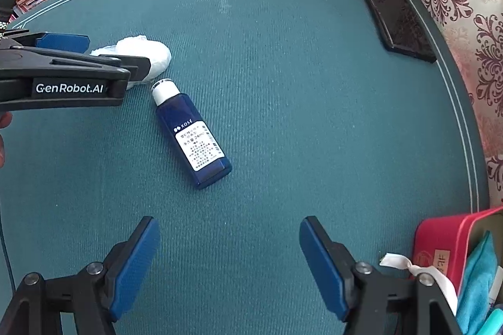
* **grip width for the blue bottle:** 1.0 inches
* **the blue bottle distance from viewpoint:** 6.0 inches
